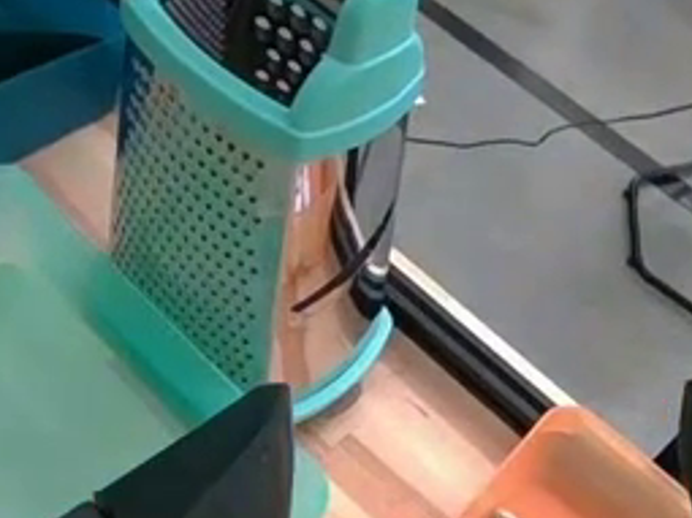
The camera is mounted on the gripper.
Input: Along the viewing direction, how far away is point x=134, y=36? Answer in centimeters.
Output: Approximately 35.7 centimeters.
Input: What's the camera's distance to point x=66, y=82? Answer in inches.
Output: Maybe 21.5 inches.
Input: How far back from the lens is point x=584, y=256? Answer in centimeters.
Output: It's 178.8 centimeters away.
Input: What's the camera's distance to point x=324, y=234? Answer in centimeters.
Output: 38.3 centimeters from the camera.
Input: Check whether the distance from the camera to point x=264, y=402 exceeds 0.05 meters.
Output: Yep
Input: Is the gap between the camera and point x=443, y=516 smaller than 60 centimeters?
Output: Yep
